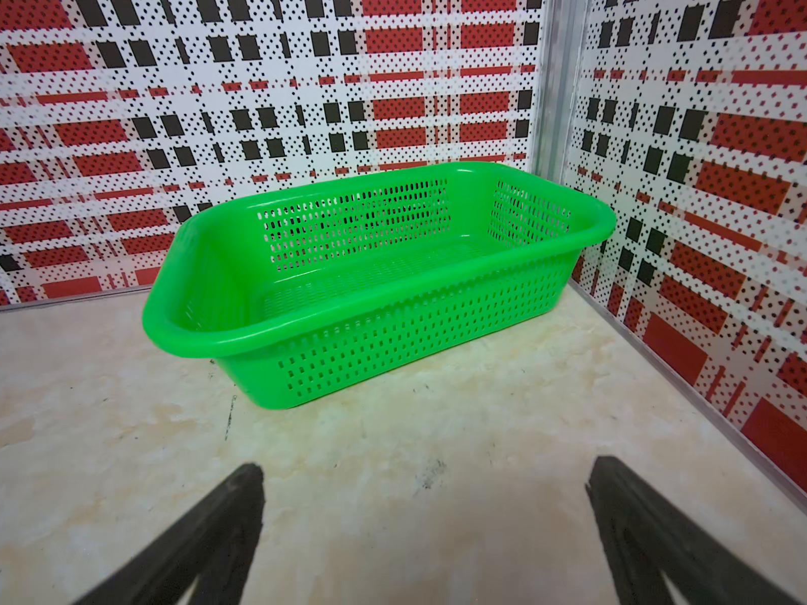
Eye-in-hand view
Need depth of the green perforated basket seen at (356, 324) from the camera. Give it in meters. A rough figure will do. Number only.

0.24

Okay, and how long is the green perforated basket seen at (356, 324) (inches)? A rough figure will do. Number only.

15

